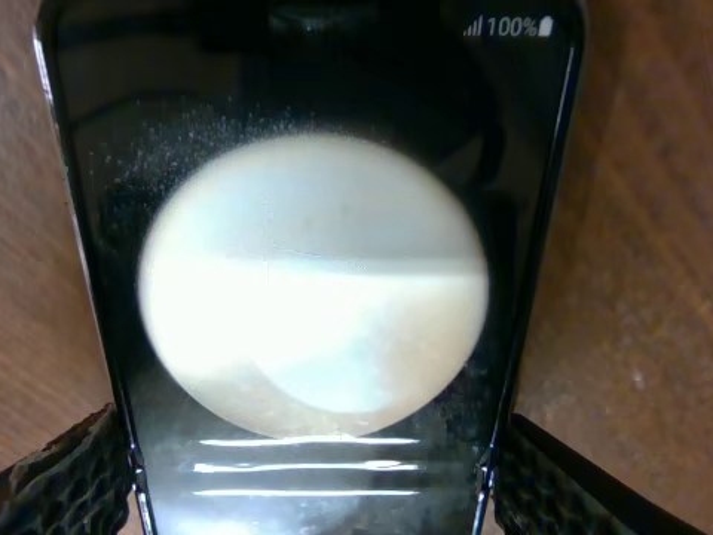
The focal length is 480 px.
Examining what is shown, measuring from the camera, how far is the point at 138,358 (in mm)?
77

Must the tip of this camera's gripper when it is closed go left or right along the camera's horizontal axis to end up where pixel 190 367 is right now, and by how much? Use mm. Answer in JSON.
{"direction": "left", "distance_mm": 18}

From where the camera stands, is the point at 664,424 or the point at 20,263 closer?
the point at 20,263

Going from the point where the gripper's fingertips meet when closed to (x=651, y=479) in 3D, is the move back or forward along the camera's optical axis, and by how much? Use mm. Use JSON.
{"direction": "forward", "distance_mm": 18}

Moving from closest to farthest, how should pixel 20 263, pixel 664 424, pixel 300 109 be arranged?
pixel 300 109 < pixel 20 263 < pixel 664 424

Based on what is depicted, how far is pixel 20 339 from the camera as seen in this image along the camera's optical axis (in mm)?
92

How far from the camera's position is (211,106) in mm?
64

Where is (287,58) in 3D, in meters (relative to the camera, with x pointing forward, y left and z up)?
(0.062, 0.009, 0.027)

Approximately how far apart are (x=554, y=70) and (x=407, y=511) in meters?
0.080

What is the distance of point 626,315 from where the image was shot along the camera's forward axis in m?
0.096

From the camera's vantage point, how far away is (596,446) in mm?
109

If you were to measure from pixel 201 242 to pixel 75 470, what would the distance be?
41mm

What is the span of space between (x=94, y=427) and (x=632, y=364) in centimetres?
10.3

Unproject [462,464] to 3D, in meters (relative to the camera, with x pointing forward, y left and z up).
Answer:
(0.090, -0.019, -0.036)

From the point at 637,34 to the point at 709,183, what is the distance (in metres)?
0.029

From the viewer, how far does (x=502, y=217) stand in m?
0.074

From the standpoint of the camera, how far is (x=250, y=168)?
0.066m

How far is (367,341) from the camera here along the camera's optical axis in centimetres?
7.4

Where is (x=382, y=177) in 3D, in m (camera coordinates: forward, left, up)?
(0.067, -0.003, 0.012)

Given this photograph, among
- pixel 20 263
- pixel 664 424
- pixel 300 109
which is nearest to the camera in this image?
pixel 300 109

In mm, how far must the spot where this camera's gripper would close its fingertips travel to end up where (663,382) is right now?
72

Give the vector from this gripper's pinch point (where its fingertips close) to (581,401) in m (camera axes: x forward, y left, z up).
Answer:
(0.009, -0.055, 0.006)

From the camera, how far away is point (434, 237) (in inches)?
2.76

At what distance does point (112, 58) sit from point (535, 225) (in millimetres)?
65

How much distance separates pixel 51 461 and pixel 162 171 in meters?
0.046

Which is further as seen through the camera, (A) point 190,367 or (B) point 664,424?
(B) point 664,424

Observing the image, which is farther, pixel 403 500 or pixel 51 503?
pixel 403 500
